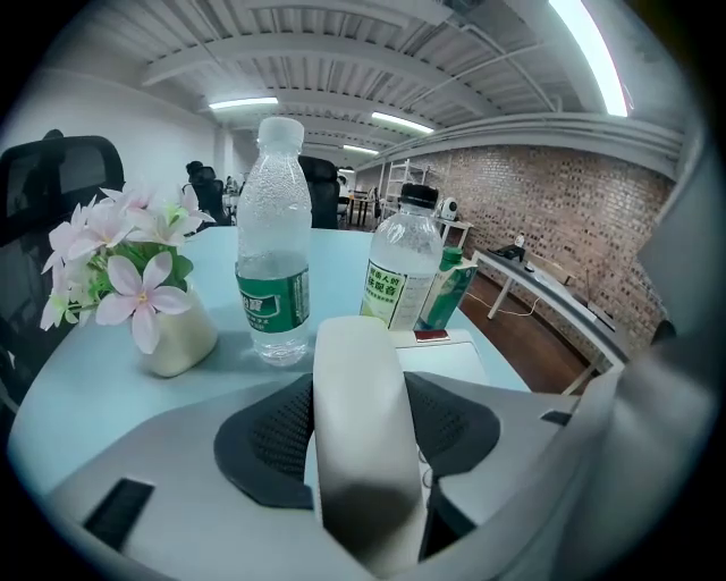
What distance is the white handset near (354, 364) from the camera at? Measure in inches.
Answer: About 3.6 inches
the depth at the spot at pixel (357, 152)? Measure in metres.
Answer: About 4.758 metres
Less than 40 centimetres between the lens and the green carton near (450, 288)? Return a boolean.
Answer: True
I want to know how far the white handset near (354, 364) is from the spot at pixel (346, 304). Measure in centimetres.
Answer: About 20.5 centimetres
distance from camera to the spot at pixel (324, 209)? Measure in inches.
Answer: About 45.4 inches
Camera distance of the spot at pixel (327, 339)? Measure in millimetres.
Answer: About 100 millimetres
